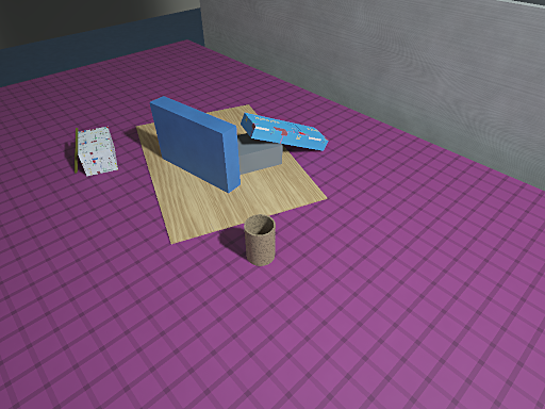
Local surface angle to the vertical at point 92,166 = 0 degrees
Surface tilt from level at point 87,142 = 0 degrees
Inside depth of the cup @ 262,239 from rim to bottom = 62 millimeters
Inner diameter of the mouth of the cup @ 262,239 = 42 millimeters
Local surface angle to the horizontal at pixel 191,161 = 90 degrees
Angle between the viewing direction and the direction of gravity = 49 degrees
